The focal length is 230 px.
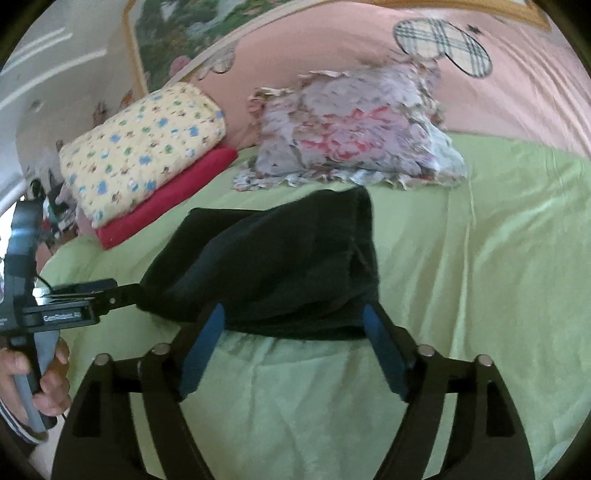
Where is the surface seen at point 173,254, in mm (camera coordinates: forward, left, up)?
(238, 139, -13)

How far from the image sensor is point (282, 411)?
130 mm

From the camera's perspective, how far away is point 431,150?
30.1 cm

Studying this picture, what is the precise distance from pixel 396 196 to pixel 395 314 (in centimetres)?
19.3

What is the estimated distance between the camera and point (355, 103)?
1.092ft

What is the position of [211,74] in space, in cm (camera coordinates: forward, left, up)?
(51.4, 25.1, 51.4)

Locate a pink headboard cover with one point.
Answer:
(480, 81)

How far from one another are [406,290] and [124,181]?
2.006ft

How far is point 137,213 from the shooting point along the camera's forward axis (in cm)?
47.3

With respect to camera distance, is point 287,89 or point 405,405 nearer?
point 405,405

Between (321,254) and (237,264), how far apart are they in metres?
0.068

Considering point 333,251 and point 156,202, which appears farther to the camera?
point 156,202

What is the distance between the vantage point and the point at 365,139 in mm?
334

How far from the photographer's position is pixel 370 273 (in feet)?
0.498

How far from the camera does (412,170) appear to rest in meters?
0.319

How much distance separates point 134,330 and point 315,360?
0.222 metres

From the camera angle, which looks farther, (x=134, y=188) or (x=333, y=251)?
(x=134, y=188)

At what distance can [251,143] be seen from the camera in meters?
0.616

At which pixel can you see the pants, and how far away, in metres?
[280,266], 0.165 metres
